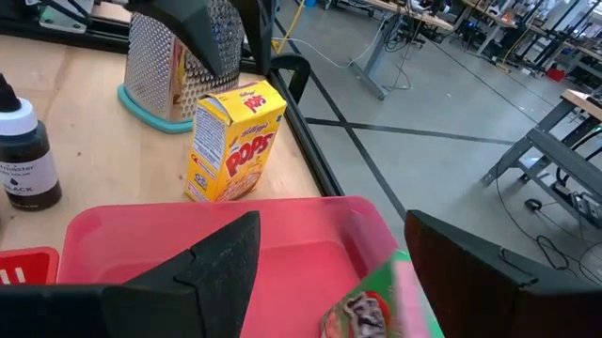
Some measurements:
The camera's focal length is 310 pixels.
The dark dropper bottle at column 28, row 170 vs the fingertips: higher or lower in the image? Higher
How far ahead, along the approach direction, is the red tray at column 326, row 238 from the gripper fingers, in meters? 0.194 meters
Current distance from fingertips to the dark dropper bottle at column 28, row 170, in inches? 9.8 inches
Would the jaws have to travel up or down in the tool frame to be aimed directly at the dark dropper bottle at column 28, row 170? Down
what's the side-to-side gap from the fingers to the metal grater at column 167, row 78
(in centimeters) Left by 16.4 centimeters
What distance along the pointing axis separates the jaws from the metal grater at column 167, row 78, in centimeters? 26.5 centimeters
